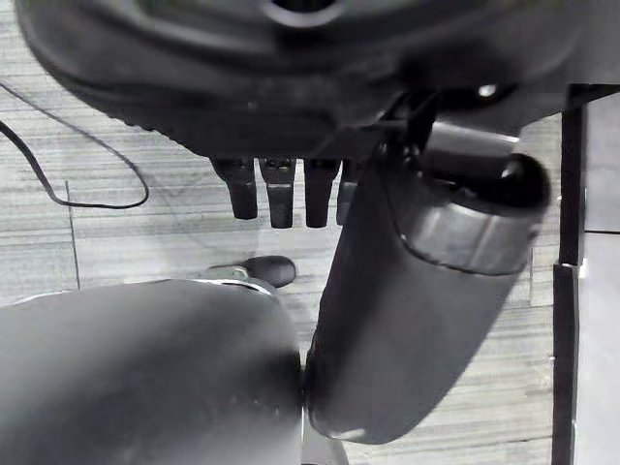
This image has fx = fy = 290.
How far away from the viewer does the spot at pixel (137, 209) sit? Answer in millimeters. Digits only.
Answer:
606
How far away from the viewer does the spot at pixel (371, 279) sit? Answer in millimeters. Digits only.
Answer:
63
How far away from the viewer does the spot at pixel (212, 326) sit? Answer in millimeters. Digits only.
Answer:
87
